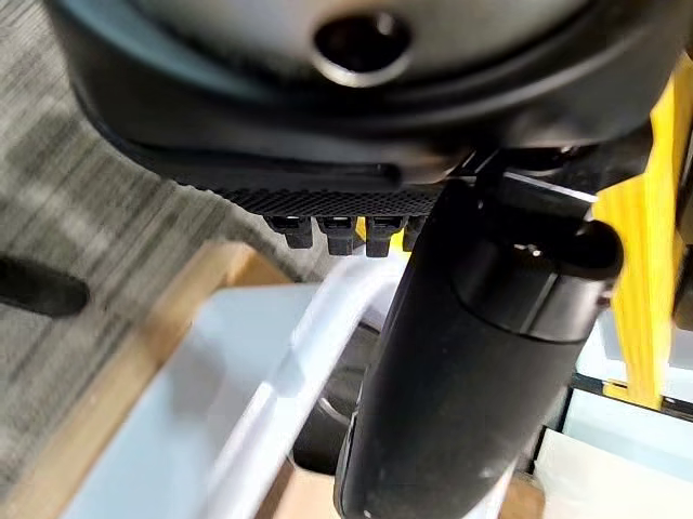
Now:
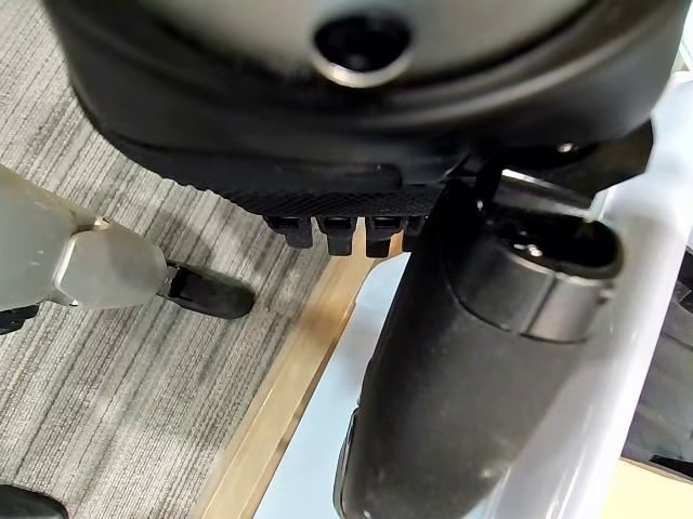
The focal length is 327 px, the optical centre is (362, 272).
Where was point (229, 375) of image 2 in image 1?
[48, 376]
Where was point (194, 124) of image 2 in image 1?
on the gripper
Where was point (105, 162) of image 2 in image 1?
out of view
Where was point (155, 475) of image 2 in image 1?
out of view
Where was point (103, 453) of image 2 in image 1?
out of view
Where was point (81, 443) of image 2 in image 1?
out of view
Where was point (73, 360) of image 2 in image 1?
out of view
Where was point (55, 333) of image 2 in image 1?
out of view
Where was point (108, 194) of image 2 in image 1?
out of view
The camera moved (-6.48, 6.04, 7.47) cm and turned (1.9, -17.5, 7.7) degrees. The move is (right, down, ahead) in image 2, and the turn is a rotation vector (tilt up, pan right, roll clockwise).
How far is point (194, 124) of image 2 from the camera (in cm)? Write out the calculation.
Match in image 1: it moves with the camera, so can't triangulate
Depth ≈ 5.2 cm
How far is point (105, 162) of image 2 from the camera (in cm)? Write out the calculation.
Match in image 1: out of view, so can't triangulate
Depth ≈ 46.0 cm
